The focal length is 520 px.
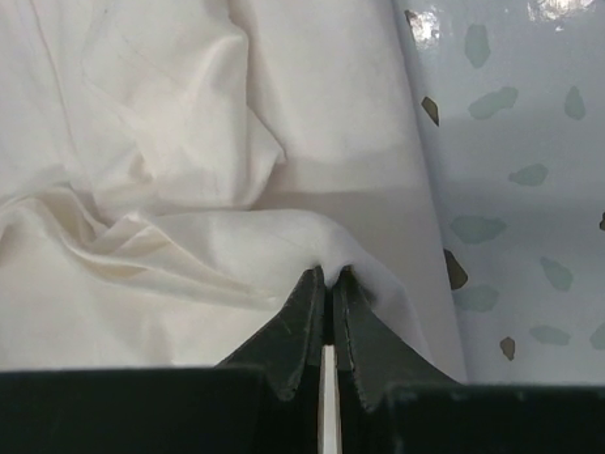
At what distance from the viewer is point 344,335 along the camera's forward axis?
0.095 meters

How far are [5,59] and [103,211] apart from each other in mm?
90

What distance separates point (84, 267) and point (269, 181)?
95mm

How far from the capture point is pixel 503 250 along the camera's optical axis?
0.515ft

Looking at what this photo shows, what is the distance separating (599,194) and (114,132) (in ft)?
0.583

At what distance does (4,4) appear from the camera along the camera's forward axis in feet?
0.757

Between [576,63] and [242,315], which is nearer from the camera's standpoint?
[576,63]

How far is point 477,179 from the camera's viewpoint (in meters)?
0.154

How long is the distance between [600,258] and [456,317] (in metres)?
0.051

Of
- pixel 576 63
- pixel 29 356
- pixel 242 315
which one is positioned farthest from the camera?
pixel 29 356

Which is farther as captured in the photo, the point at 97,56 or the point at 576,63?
the point at 97,56

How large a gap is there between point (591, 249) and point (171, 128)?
145 mm

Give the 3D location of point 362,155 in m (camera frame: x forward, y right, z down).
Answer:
(0.162, 0.019, -0.023)

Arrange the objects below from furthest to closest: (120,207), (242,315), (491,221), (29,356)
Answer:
(29,356) > (120,207) > (242,315) > (491,221)

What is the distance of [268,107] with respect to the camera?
17.4 centimetres

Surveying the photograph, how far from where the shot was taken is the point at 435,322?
173mm

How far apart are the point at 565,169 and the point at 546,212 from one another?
0.014 meters

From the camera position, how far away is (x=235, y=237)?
0.170 meters

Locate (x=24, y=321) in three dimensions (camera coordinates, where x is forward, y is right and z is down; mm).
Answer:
(252, -132, 45)

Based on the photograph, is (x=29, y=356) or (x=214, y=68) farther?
(x=29, y=356)

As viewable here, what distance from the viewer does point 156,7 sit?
0.564 ft

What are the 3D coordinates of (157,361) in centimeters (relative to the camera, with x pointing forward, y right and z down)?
(22.1, -6.1, 5.7)

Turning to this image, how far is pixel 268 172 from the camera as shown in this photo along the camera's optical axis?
17.5 cm
